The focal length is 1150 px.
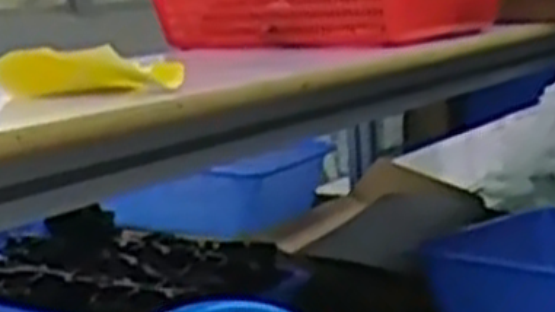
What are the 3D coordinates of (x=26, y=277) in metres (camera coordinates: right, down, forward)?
(-0.266, 0.129, 1.212)

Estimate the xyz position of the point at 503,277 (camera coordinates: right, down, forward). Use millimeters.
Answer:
(252, 136, 1287)

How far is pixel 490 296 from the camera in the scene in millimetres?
1323

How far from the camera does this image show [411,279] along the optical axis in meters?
1.411

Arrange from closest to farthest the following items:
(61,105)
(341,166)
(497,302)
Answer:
(61,105)
(497,302)
(341,166)

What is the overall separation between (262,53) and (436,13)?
19.2cm

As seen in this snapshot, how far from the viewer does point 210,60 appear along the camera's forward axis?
4.278 ft

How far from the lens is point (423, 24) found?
3.936 ft

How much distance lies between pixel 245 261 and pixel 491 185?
1.153 meters

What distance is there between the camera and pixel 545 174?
2209 mm

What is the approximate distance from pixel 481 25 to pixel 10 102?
595mm

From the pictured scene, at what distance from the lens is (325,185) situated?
179.0 centimetres

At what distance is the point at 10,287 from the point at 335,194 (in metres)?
0.736

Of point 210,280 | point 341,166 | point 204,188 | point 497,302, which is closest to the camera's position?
point 210,280

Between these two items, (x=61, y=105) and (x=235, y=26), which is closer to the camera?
(x=61, y=105)

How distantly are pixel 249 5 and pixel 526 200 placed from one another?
1.157 metres

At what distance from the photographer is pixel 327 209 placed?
183.3 cm

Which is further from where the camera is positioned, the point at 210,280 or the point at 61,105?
the point at 210,280

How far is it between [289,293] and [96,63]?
1.742 ft

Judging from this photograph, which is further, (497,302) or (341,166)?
(341,166)

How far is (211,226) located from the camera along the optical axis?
1.633 m

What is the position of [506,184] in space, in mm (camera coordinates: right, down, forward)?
(446, 55, 2245)

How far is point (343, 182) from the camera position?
5.898ft
